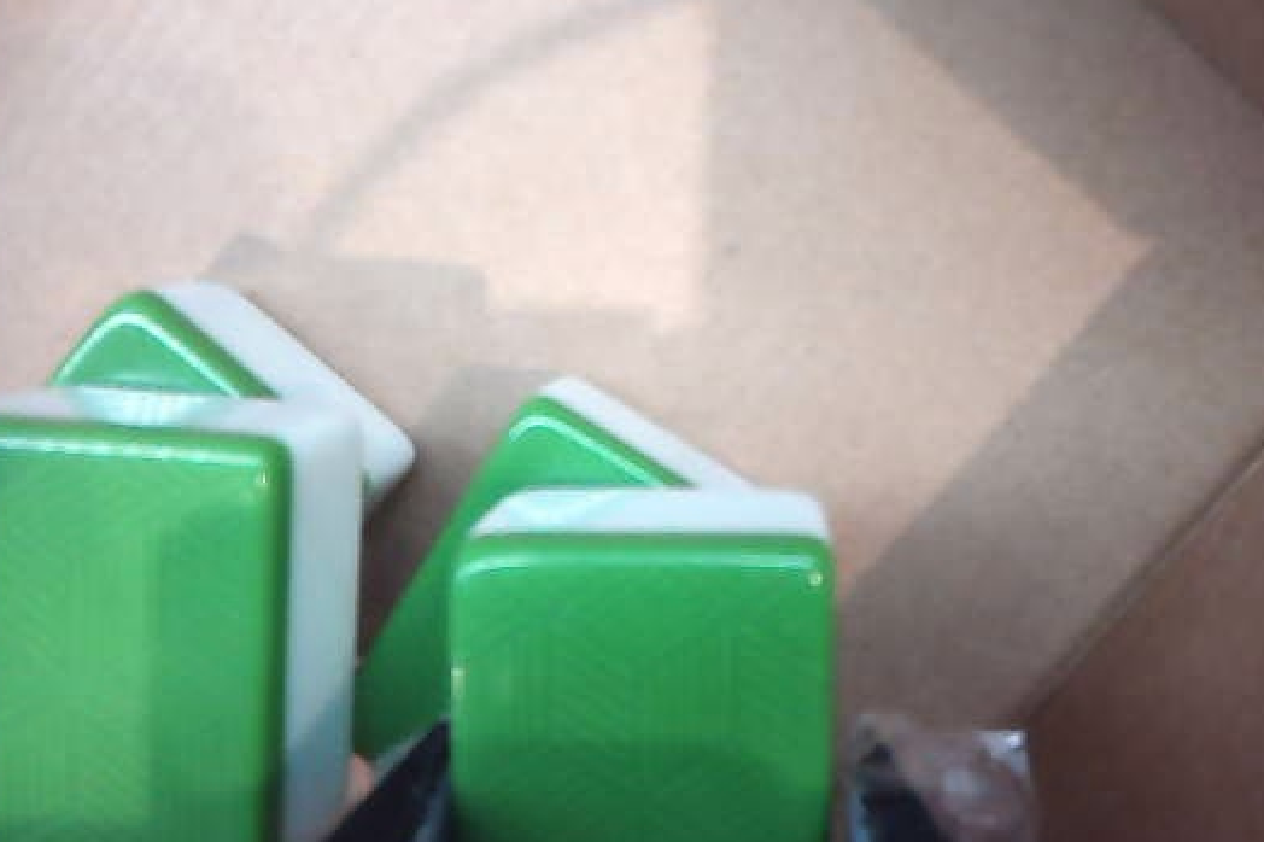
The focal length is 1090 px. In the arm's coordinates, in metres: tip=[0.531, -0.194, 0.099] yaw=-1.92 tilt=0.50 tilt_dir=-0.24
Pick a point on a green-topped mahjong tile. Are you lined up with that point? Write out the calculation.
Green-topped mahjong tile: at (647, 693)
Spot straight below the gripper: (654, 769)
Error right in the image ≈ 0.000 m
Error up in the image ≈ 0.009 m
Image right, in the arm's axes = (cos(yaw), sin(yaw)) = (cos(-1.92), sin(-1.92)) = (-0.342, -0.940)
Image up, in the arm's axes = (-sin(yaw), cos(yaw)) = (0.940, -0.342)
Move = error right × image right + error up × image up = 0.000 × (-0.342, -0.940) + 0.009 × (0.940, -0.342) = (0.008, -0.003) m
Target = tip + move = (0.531, -0.194) + (0.008, -0.003) = (0.539, -0.197) m
Length of the move = √(0.008² + (-0.003)²) = 0.009 m
Lined up (within 0.02 m)? 0.009 < 0.02, so yes
